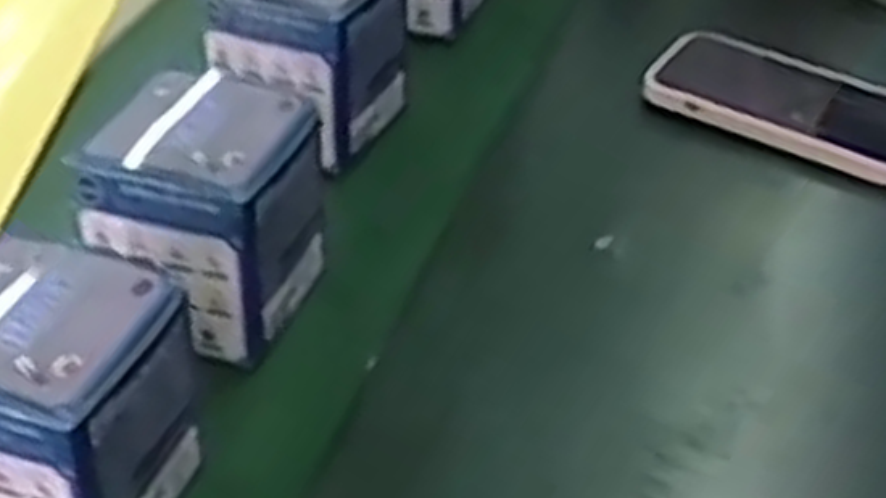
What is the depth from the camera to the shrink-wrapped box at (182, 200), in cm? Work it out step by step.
Edges: (214, 68), (214, 361)
Real span parallel to the image plane ≈ 12.6 cm
Apparent span = 361 - 68 = 293 px
Focal length ≈ 1290 px
Depth = focal length × real span / apparent span = 1290 × 12.6 / 293 = 55.5 cm
